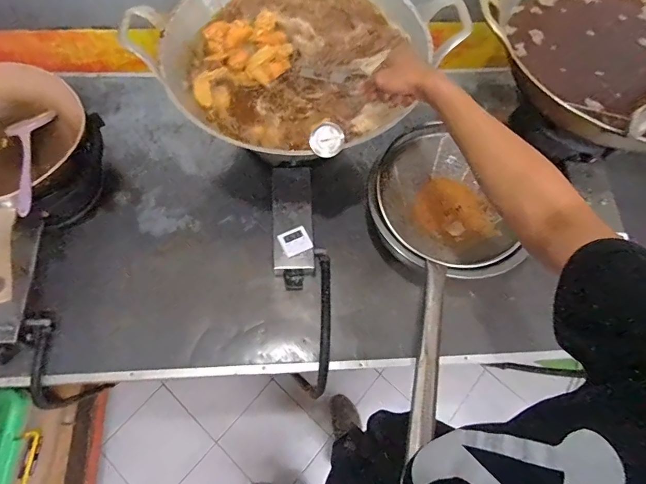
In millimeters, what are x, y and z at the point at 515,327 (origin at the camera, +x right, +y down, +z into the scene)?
(394, 177, 817)

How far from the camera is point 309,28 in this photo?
783 mm

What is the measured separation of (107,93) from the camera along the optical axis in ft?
3.195

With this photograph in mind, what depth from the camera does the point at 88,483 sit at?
1173mm

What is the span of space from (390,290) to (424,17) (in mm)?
545

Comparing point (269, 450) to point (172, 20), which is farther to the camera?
point (269, 450)

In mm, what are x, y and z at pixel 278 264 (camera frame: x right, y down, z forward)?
(-93, 45, 772)

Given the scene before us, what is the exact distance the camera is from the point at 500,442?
35.0cm

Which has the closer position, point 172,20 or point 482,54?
point 172,20

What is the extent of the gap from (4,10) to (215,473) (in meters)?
1.549

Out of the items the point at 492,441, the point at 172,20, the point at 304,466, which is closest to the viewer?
the point at 492,441

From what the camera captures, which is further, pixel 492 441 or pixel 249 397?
pixel 249 397

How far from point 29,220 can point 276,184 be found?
1.599 feet

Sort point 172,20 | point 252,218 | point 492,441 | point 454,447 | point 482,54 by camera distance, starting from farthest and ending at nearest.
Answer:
point 482,54 > point 252,218 > point 172,20 > point 454,447 > point 492,441

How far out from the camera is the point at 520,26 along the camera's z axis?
78.9cm

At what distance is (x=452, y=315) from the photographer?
847 mm

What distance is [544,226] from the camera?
42.7 cm

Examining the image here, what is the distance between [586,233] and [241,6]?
78.5 cm

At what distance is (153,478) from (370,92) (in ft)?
4.879

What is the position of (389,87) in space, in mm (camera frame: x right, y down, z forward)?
(96, -228, 569)

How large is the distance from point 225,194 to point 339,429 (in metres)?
1.009

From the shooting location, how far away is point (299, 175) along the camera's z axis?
2.791 feet

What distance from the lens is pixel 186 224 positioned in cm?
84.5
